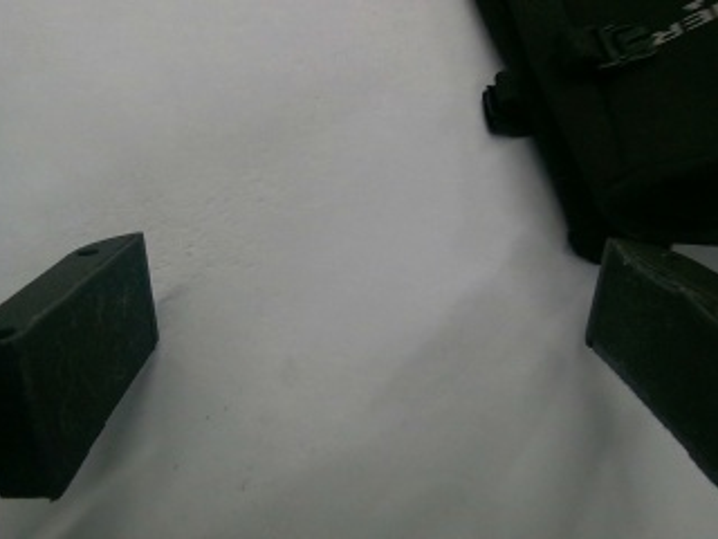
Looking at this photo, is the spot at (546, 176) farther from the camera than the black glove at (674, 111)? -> Yes.
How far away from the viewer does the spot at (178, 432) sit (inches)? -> Somewhere near 3.6 inches.
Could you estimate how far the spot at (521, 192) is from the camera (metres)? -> It's about 0.126 metres away.
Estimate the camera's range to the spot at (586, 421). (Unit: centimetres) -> Estimated at 10.2 centimetres.
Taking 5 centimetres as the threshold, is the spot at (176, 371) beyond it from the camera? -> Yes.
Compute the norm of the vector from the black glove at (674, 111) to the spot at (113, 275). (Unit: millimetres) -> My estimate is 115 millimetres.
